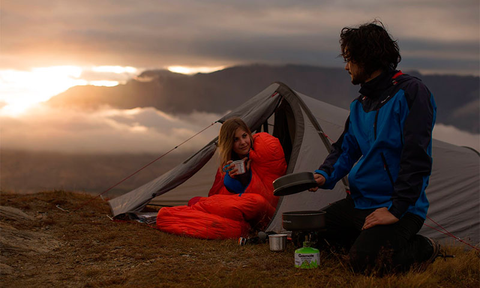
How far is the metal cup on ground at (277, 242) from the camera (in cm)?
375.8
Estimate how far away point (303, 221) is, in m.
3.23
